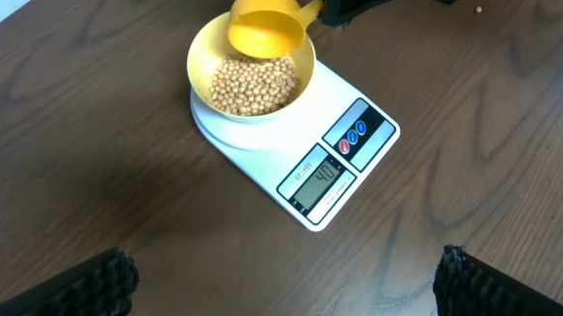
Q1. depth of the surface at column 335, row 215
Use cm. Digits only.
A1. 33.0

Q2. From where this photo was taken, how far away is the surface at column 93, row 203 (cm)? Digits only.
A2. 33.5

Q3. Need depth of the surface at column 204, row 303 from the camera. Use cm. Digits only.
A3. 30.3

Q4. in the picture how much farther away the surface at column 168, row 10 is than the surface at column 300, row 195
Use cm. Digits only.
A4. 10.0

